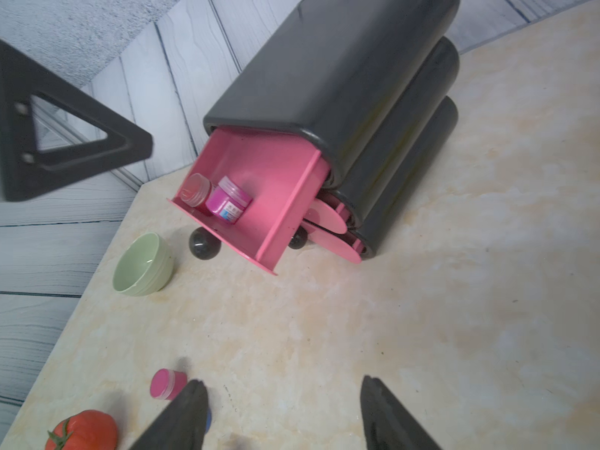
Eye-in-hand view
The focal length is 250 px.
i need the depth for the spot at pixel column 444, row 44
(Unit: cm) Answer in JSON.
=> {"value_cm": 25.9}
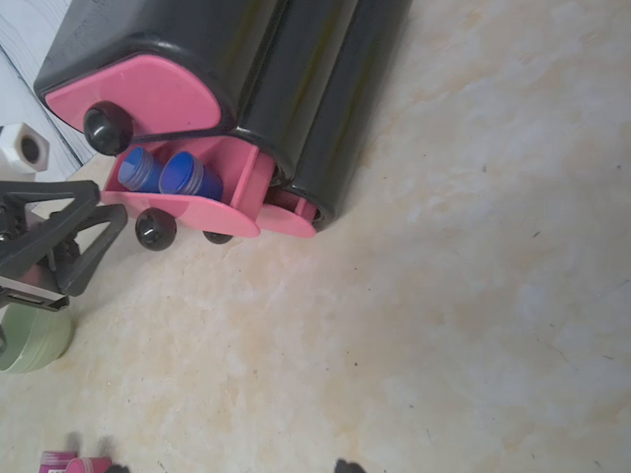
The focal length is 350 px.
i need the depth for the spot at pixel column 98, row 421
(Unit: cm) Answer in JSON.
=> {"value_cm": 32.2}
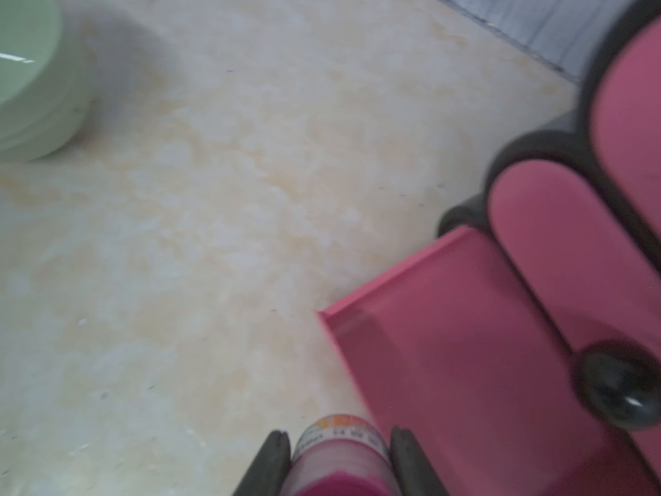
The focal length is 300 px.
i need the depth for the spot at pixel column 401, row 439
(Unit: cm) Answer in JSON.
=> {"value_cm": 8.4}
